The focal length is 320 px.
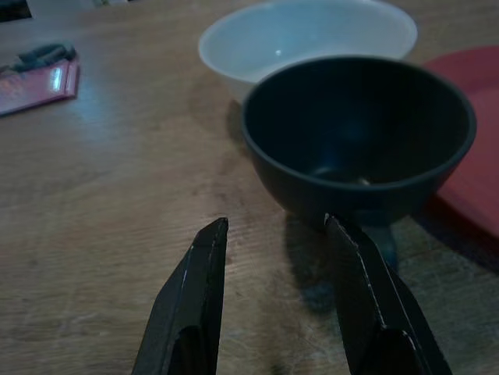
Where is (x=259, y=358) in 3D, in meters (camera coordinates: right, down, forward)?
(0.003, 0.067, 0.128)

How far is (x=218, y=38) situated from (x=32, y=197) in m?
0.185

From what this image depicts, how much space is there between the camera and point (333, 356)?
125 mm

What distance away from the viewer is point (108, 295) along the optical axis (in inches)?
6.18

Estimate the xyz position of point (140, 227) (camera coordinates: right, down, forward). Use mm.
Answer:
(-64, 21, 185)

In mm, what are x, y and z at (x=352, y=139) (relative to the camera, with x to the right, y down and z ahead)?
(55, -28, 176)

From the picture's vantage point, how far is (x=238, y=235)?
0.171 m

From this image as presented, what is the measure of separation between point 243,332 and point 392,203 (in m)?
0.080

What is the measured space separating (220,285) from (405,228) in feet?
0.380

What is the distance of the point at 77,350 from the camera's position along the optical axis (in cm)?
14.1

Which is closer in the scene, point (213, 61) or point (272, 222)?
point (272, 222)

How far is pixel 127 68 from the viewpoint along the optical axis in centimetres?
34.1

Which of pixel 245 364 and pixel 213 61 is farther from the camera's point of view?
pixel 213 61

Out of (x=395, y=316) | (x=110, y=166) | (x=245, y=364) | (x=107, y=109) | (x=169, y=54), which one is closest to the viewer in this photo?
(x=395, y=316)

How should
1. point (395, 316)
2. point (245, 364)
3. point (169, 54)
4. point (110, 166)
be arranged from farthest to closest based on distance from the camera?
point (169, 54) → point (110, 166) → point (245, 364) → point (395, 316)

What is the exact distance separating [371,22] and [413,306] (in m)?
0.251

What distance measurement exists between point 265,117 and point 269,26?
0.579 feet

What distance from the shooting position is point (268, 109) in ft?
0.516

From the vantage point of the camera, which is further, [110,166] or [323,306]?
[110,166]

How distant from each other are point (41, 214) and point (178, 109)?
0.422 feet

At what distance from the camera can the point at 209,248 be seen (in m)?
0.085

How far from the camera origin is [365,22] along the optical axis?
0.258 meters

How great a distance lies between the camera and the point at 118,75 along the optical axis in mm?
331
